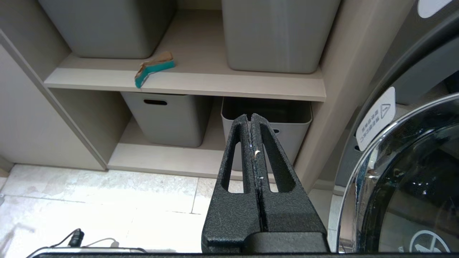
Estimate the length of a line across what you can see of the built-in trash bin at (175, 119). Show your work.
Physical span ≈ 27.4 cm
Edge pixels: (134, 116), (207, 122)
Span in pixels = √((207 − 134)² + (122 − 116)²) = 73 px
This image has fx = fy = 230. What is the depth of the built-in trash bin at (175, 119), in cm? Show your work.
Depth = focal length × physical span / span in pixels = 230 × 27.4 / 73 = 86.3 cm
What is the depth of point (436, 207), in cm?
23.4
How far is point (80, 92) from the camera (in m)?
0.740
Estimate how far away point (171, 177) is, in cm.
91.2
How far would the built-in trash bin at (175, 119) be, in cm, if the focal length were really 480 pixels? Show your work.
Depth = focal length × physical span / span in pixels = 480 × 27.4 / 73 = 180.2 cm
